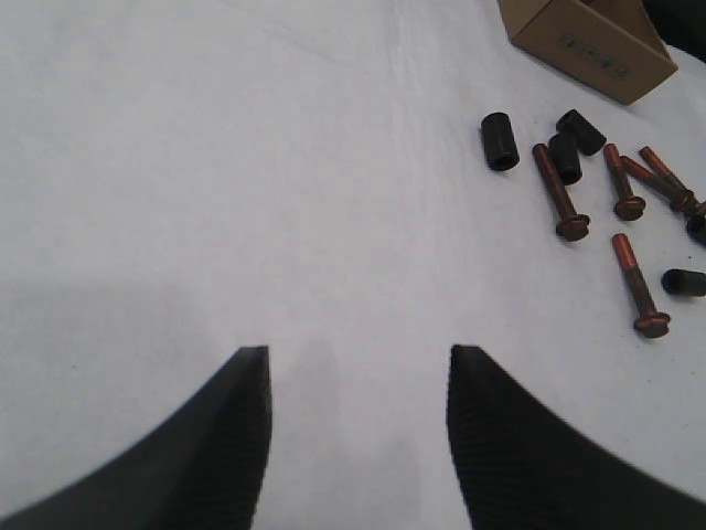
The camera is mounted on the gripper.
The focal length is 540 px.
Would you say the spot at pixel (223, 253) is behind the spot at pixel (583, 166), depth-wise, from the camera's view?
A. Yes B. No
B. No

Would you say the spot at pixel (104, 43) is behind the spot at pixel (406, 70), depth-wise, from the camera's view?
A. Yes B. No
B. No

Would you say the spot at pixel (648, 374) is behind the spot at pixel (206, 331), depth-wise, from the camera's view?
A. No B. Yes
B. Yes

What's the depth of the spot at pixel (386, 93) in this frame?
A. 0.183 m B. 0.512 m C. 0.857 m D. 0.306 m
D. 0.306 m

distance from the spot at pixel (104, 43) to the spot at pixel (406, 70)?
A. 0.099 m B. 0.521 m C. 0.172 m D. 0.299 m
C. 0.172 m

What is the distance between the spot at pixel (223, 253) and the spot at pixel (386, 93), measured point to point?
A. 0.307 m B. 0.075 m C. 0.151 m
C. 0.151 m

